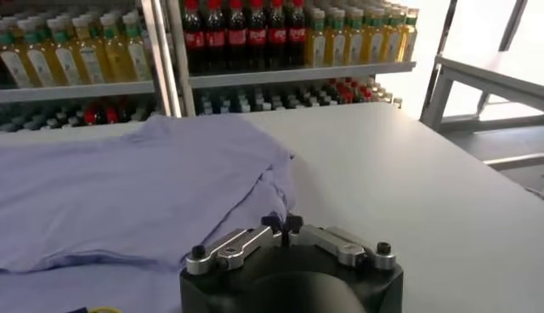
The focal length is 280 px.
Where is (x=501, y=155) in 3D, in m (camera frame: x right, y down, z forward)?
(1.506, -0.031, 1.856)

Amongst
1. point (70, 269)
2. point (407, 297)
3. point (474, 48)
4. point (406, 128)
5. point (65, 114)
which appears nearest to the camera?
point (407, 297)

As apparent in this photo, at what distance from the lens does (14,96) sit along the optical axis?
89.5cm

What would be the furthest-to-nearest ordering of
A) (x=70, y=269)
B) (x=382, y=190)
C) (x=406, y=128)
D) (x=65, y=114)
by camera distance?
(x=65, y=114)
(x=406, y=128)
(x=382, y=190)
(x=70, y=269)

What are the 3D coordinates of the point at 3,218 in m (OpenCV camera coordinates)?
(-0.283, 0.061, 0.292)

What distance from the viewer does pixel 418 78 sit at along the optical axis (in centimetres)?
164.1

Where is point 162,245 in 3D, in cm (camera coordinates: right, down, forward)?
(-10.5, 7.9, 26.1)

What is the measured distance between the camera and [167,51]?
0.827 meters

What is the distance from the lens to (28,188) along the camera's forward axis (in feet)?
1.094

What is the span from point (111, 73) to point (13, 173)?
697 mm

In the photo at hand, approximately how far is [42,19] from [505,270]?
126.5 centimetres

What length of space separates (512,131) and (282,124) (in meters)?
2.476

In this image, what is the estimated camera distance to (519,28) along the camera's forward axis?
5.827ft

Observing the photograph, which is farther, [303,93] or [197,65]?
[303,93]

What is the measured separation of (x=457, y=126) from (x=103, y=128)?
237.4 centimetres

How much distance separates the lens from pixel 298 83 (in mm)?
1309

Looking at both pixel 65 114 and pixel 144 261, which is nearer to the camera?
pixel 144 261

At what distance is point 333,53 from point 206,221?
0.924 m

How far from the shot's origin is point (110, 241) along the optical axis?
0.875 feet

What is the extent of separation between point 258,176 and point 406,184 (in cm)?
17.9

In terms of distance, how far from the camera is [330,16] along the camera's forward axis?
0.990 meters

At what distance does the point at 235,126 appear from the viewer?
459 mm
